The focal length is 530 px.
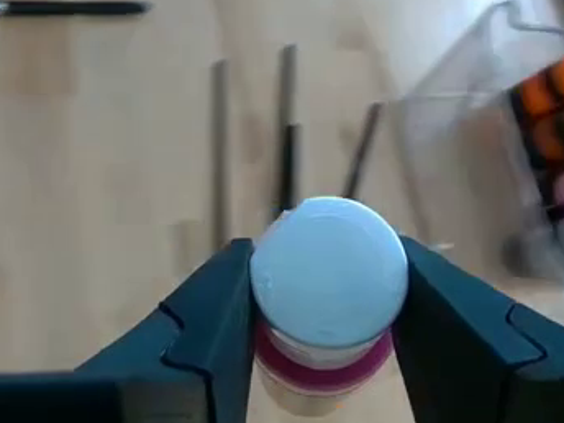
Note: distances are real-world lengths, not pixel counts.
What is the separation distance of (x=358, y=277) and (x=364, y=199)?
0.883ft

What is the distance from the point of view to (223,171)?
1.056 feet

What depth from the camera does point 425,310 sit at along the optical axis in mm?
83

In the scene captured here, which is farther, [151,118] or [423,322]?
[151,118]

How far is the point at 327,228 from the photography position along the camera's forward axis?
0.304 feet

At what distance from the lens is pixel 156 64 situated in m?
0.322

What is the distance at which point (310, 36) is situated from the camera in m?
0.372

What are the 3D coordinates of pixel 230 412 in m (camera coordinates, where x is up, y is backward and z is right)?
(-0.028, -0.076, -0.007)

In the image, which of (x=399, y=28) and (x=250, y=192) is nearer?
(x=250, y=192)

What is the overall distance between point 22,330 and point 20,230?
0.163 ft

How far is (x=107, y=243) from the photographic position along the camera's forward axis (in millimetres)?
286

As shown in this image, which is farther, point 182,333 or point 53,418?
point 182,333

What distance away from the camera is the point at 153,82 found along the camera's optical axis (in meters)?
0.319

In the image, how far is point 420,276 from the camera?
87 millimetres

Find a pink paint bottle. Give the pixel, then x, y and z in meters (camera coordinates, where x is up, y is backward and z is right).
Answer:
(323, 292), at (-0.013, -0.088, 0.007)

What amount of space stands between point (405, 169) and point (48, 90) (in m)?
0.235

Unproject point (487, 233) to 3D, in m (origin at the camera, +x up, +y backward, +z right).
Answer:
(-0.015, -0.384, 0.148)

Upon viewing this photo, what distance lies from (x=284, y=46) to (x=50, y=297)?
217 mm
